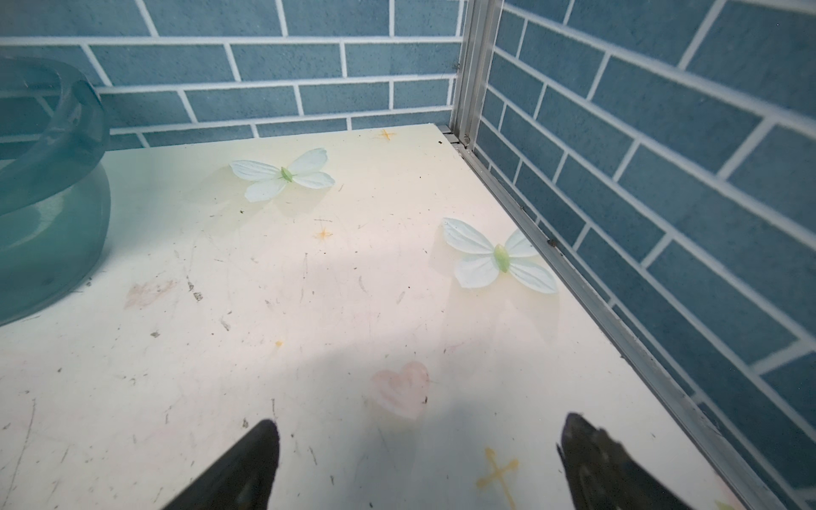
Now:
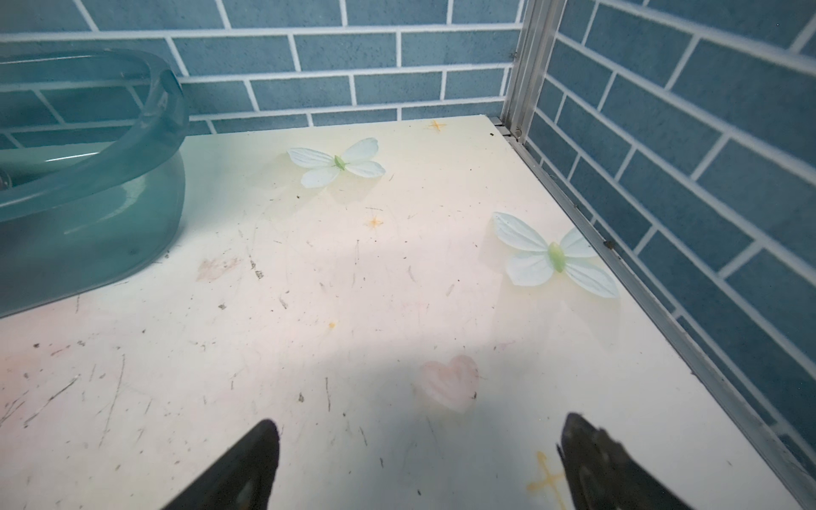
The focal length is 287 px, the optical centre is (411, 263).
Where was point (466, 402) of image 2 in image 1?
[418, 407]
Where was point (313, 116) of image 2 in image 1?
[257, 127]
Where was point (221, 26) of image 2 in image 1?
[146, 33]
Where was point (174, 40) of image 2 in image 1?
[91, 47]
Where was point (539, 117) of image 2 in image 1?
[485, 124]
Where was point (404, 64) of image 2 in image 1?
[350, 74]
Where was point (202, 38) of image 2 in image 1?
[125, 46]
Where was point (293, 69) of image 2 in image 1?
[233, 79]
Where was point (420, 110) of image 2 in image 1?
[370, 119]
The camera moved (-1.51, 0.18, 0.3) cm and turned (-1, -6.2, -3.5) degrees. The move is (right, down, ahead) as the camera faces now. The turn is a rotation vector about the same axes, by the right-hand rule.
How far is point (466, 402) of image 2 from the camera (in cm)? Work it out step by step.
Match in image 1: (418, 407)
Lens distortion: small, but non-square pixels can throw off triangulation
Depth ≈ 17.0 cm
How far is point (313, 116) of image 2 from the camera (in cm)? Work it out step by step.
Match in image 1: (257, 127)
Lens distortion: small, but non-square pixels can throw off triangulation
Depth ≈ 39.1 cm
